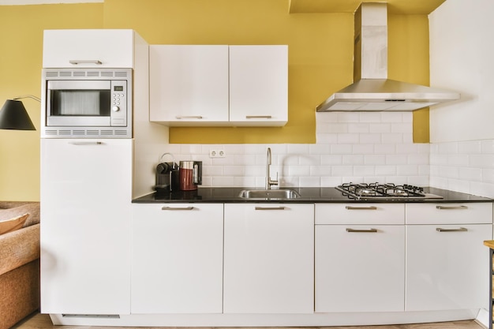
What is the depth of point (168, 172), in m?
2.498
